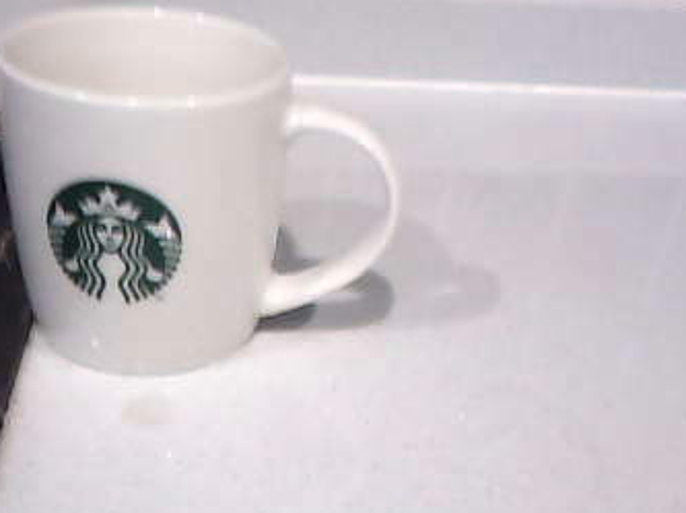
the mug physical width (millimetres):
111
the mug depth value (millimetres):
256
